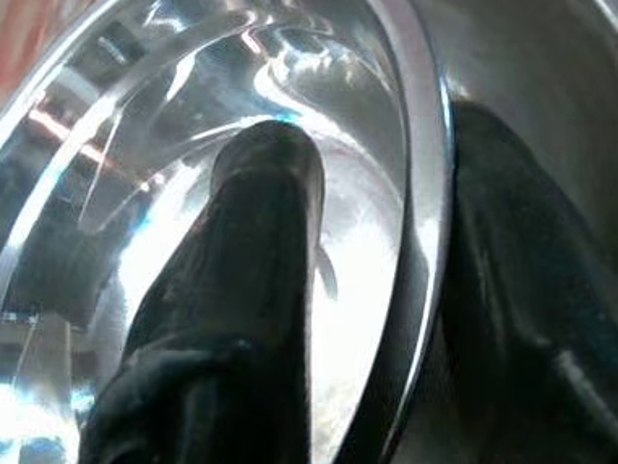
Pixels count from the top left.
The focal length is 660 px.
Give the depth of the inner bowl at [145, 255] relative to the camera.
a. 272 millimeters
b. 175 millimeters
b.
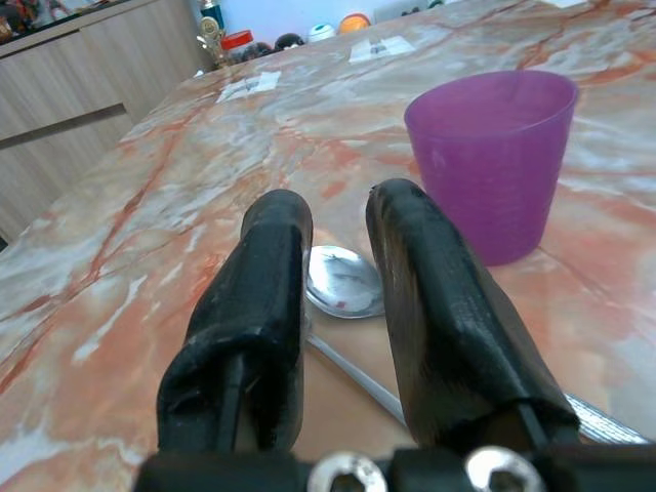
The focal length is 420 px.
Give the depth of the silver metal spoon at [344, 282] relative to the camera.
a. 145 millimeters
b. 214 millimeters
b.
